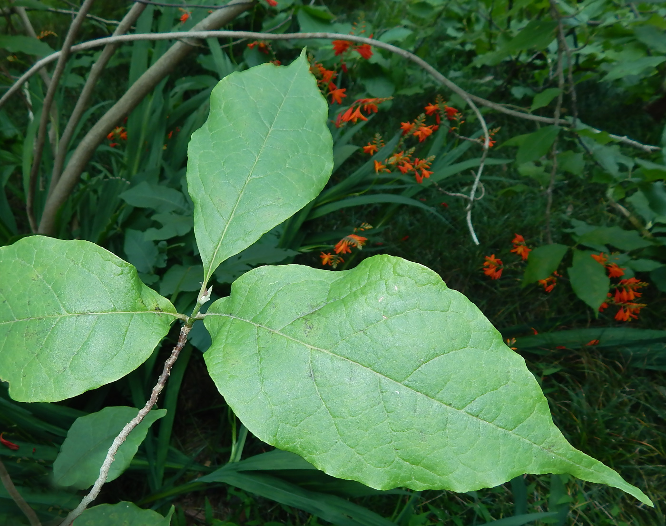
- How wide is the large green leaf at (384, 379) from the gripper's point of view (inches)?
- It's about 2.5 inches across.
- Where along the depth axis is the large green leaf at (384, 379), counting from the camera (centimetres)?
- I'd say 16.5 centimetres.
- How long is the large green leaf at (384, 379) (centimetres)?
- Maybe 13.6 centimetres.
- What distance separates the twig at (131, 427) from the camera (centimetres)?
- 18.2 centimetres.
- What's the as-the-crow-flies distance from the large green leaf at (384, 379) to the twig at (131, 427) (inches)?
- I'd say 3.2 inches.
